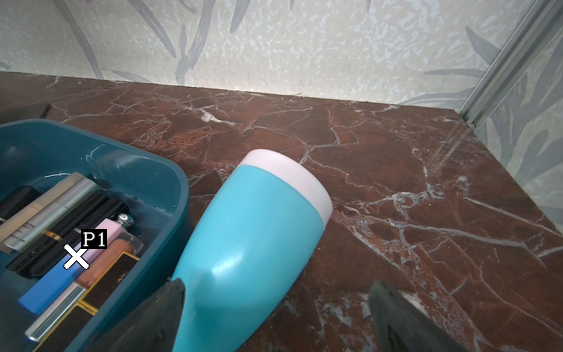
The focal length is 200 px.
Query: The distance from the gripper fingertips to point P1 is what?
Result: 17.3 centimetres
